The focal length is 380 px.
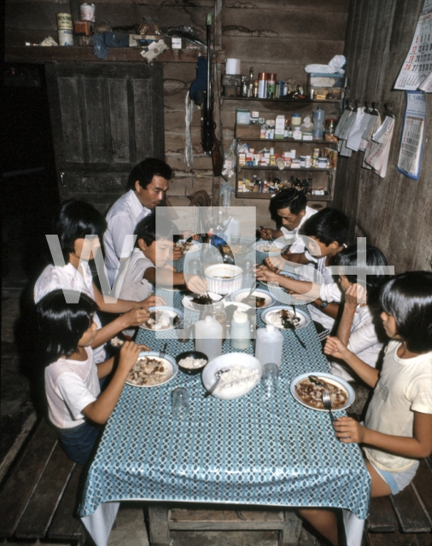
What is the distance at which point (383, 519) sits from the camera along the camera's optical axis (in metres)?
2.14

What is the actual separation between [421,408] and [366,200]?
2.98 m

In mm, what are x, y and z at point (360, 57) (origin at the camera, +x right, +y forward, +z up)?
(1763, 4621, 2626)

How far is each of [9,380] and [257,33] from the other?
5490 millimetres

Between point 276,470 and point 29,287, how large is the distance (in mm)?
5644

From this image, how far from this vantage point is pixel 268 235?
16.3ft

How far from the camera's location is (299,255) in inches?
172

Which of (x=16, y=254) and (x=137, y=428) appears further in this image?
(x=16, y=254)

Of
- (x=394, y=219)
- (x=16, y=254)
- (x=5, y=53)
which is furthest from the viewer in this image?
(x=16, y=254)

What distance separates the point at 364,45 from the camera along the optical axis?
4.50 metres

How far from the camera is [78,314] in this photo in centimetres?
212

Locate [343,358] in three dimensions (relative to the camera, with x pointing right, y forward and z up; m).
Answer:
(0.83, 2.46, -0.56)

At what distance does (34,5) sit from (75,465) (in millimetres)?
5740

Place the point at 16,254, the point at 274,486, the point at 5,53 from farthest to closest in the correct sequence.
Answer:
the point at 16,254 > the point at 5,53 > the point at 274,486

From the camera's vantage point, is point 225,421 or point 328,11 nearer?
point 225,421

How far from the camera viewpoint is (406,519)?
2143 mm

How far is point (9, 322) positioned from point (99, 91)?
11.4ft

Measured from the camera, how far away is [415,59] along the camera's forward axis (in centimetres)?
317

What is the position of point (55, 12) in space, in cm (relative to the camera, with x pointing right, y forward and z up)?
(-219, 517, 355)

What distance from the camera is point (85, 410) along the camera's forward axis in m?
2.05

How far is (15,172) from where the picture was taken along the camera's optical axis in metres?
13.2

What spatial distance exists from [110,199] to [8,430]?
3487 mm

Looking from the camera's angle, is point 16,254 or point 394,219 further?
point 16,254
